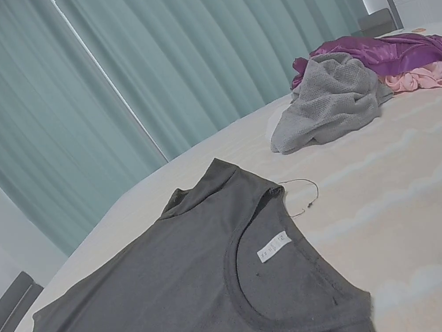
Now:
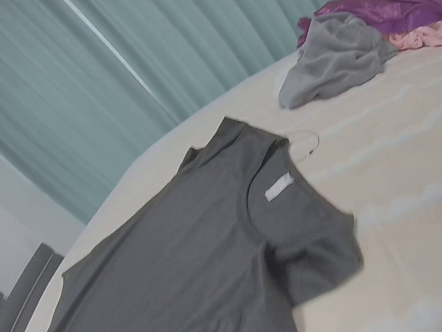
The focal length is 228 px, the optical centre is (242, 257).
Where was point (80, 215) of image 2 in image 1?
[64, 247]
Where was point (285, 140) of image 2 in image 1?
[280, 188]
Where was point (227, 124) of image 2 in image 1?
[217, 167]
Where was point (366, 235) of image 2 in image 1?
[386, 321]
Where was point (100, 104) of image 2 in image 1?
[92, 136]
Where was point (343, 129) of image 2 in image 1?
[344, 179]
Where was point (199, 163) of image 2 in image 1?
[185, 208]
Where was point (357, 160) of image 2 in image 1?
[366, 218]
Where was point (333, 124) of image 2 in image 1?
[333, 173]
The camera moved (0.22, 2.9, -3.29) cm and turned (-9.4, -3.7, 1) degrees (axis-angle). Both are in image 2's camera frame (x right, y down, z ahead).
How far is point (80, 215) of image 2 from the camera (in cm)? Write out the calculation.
In image 1: (64, 247)
Lens distortion: too large to triangulate
Depth: about 222.4 cm
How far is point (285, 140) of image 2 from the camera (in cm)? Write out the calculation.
In image 1: (280, 188)
Lens distortion: too large to triangulate
Depth: about 26.2 cm
